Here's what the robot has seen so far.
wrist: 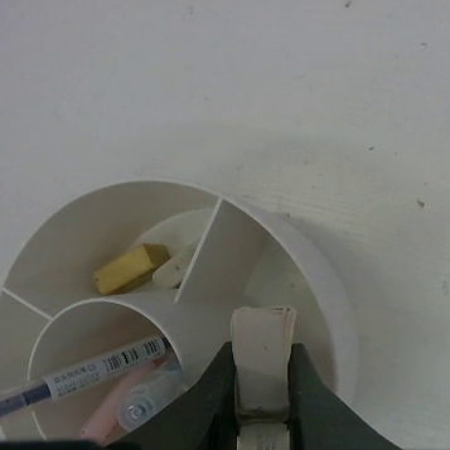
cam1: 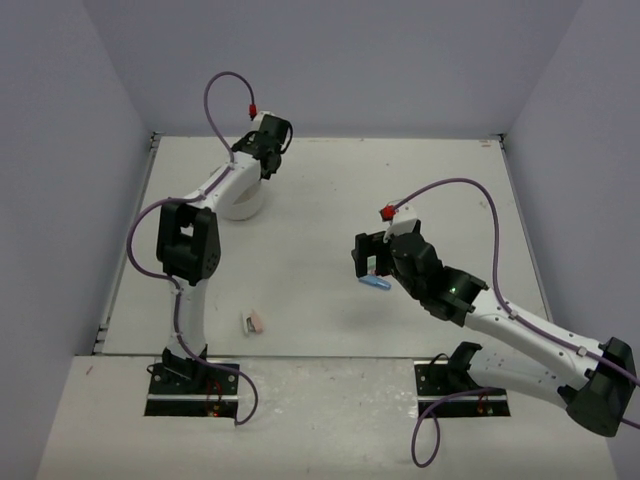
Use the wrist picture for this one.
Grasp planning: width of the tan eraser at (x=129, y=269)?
1.7 cm
